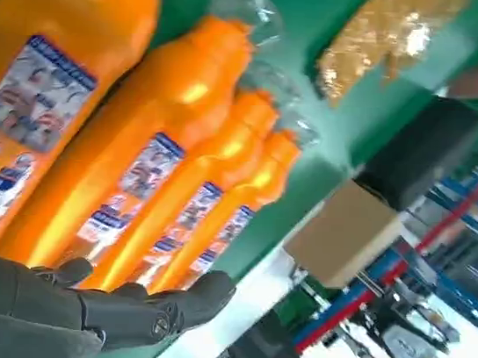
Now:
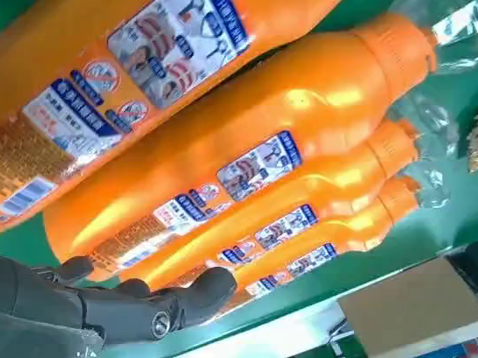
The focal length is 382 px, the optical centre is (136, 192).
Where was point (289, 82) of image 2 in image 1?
[146, 95]
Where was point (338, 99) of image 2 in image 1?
[190, 95]
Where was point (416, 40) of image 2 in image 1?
[231, 33]
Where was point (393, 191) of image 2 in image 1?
[276, 145]
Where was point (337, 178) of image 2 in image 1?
[223, 151]
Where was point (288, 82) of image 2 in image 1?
[145, 95]
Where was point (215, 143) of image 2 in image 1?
[106, 162]
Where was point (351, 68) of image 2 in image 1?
[189, 69]
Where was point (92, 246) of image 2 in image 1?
hidden
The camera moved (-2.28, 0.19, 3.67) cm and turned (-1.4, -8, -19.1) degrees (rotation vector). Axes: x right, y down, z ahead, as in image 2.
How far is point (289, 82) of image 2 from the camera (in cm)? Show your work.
Same point in image 1: (146, 95)
Lens distortion: small
Corrected for the turn = (146, 95) rotated by (1.4, 8, 19.1) degrees = (233, 101)
Shift in x = 233 - 289 = -56 px
Pixels from centre = 233 - 136 = 97 px
Depth = (focal length * move right - pixels from centre * move ahead) / shift = (382 * (-2.28) - 97 * 3.67) / (-56) = (-870.96 - 355.99) / (-56) = -1226.95 / (-56) = 21.9 cm
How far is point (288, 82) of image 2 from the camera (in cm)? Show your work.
Same point in image 1: (145, 95)
Lens distortion: small
Corrected for the turn = (145, 95) rotated by (1.4, 8, 19.1) degrees = (232, 101)
Shift in x = 232 - 288 = -56 px
Pixels from centre = 232 - 136 = 96 px
Depth = (focal length * move right - pixels from centre * move ahead) / shift = (382 * (-2.28) - 96 * 3.67) / (-56) = (-870.96 - 352.32) / (-56) = -1223.28 / (-56) = 21.8 cm
